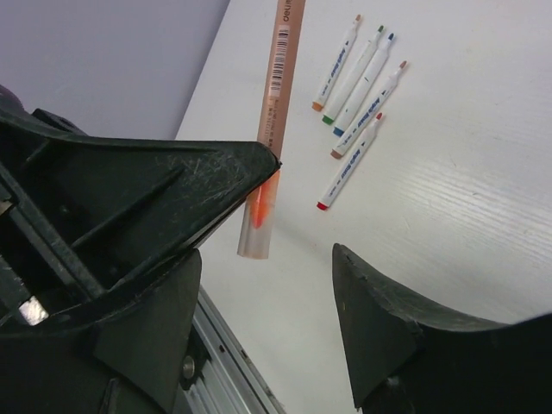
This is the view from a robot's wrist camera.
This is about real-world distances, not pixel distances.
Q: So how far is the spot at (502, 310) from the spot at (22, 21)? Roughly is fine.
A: About 70 cm.
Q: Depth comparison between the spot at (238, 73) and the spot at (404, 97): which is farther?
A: The spot at (238, 73).
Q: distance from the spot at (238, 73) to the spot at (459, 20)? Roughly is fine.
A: About 35 cm.
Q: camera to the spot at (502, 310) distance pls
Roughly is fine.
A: About 22 cm.
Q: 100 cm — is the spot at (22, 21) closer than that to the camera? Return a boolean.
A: True
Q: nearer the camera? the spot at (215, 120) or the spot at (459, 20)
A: The spot at (459, 20).
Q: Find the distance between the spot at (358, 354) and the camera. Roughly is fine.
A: About 10 cm.
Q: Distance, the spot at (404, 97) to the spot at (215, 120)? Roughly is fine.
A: About 36 cm.
